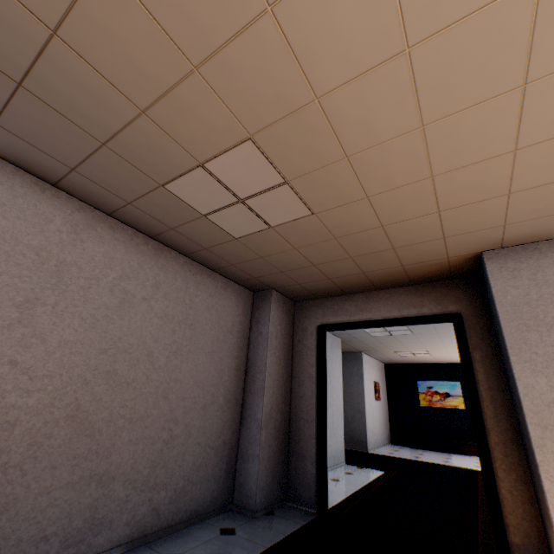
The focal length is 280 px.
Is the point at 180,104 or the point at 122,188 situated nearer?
the point at 180,104

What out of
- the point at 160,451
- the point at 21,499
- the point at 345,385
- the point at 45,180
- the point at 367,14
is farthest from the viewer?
the point at 345,385

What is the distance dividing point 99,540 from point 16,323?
197 cm

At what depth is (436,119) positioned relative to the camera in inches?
67.5

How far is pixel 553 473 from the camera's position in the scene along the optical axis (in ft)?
7.36

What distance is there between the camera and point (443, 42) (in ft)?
4.45

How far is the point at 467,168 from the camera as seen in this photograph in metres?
2.05

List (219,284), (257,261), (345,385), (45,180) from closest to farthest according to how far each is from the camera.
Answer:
(45,180) → (257,261) → (219,284) → (345,385)

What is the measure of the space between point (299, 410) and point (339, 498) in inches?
58.1

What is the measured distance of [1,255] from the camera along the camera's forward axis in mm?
2156

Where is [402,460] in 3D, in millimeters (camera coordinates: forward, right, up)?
(7504, 3412, -4983)

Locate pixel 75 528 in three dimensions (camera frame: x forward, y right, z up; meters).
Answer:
(2.25, -1.64, -2.05)

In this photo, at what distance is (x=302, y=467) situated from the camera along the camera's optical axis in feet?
13.1

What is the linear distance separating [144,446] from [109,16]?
3.37 meters

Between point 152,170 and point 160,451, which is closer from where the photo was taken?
point 152,170

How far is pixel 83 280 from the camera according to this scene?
2.61 m

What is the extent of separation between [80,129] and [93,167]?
0.38 metres

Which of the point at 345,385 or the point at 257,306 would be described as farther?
the point at 345,385

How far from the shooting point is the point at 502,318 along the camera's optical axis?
279 centimetres

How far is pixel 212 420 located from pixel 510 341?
3.46 meters

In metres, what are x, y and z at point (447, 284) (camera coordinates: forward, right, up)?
(3.84, 2.36, -0.10)

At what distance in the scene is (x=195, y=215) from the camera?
282 centimetres

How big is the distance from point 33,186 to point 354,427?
386 inches
